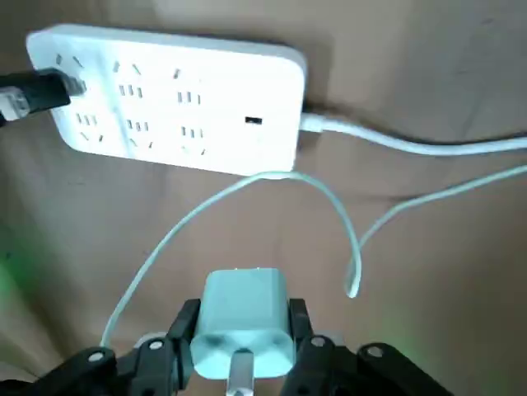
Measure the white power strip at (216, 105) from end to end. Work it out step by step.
Actual size ≈ 16.0 cm
Opposite edges: (69, 90), (300, 114)
Apparent size = sqrt((300 - 69)^2 + (114 - 90)^2) = 232 px
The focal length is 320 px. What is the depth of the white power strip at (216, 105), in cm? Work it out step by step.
Depth = focal length * actual size / apparent size = 320 * 16.0 / 232 = 22.1 cm
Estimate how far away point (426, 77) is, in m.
0.206
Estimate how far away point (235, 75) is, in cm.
19.5
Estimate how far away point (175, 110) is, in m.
0.216
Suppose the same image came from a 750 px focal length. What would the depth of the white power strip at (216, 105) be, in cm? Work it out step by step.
Depth = focal length * actual size / apparent size = 750 * 16.0 / 232 = 51.7 cm
